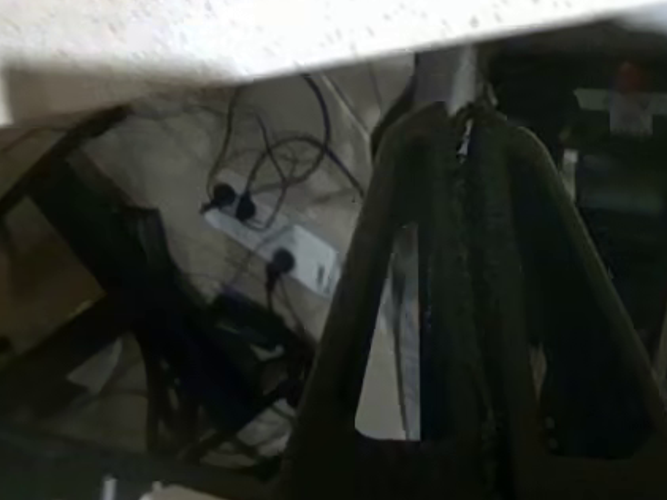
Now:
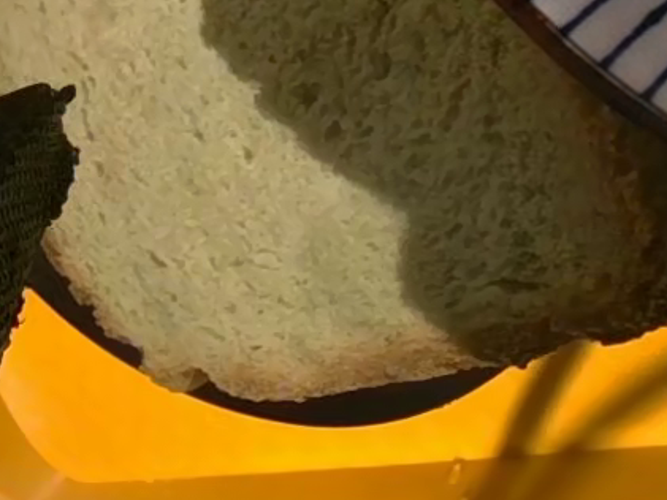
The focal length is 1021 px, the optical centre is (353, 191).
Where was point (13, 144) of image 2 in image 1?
out of view
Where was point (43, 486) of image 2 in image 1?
out of view
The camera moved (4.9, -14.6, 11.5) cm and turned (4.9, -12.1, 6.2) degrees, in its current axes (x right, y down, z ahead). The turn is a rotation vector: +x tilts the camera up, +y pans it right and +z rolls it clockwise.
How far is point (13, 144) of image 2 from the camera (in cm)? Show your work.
In image 1: out of view, so can't triangulate
Depth by eye ≈ 10.6 cm
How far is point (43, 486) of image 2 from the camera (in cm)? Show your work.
In image 1: out of view, so can't triangulate
Depth by eye ≈ 31.7 cm
